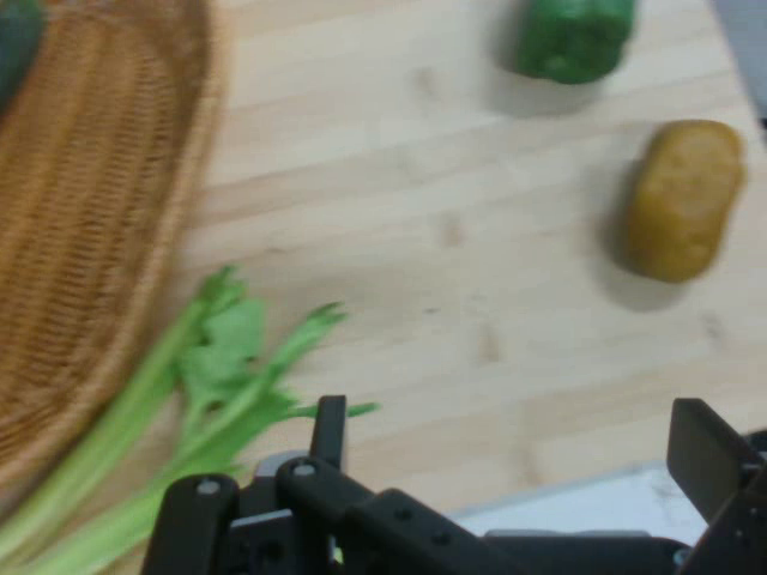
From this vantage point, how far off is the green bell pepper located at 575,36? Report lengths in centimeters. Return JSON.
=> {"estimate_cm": 40.5}
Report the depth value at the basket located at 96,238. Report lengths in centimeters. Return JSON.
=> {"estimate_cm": 41.9}
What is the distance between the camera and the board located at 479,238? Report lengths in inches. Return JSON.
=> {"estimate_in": 16.7}
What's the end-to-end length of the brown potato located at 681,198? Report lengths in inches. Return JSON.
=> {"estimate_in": 3.5}
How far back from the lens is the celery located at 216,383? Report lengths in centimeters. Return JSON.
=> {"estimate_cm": 39.2}
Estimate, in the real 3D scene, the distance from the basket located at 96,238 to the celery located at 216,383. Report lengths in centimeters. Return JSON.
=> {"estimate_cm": 11.3}
